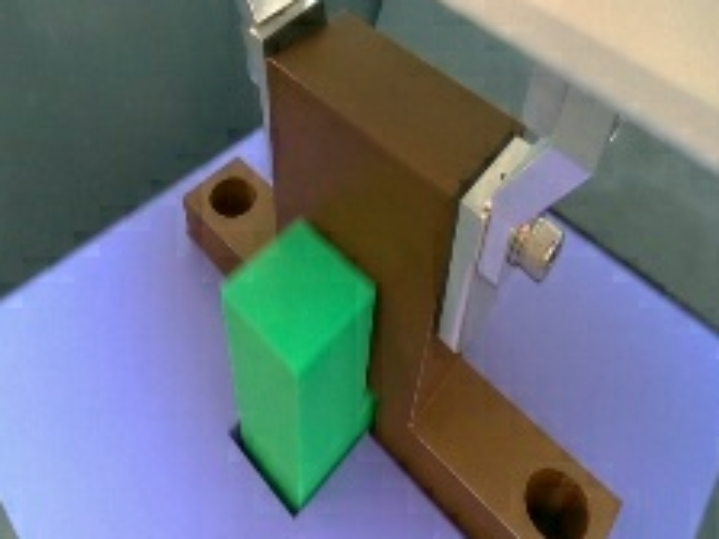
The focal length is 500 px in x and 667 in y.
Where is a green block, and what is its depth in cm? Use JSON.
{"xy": [296, 316], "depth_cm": 13.0}
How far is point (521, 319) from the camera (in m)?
0.208
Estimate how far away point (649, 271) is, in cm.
29.4
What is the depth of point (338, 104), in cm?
12.3
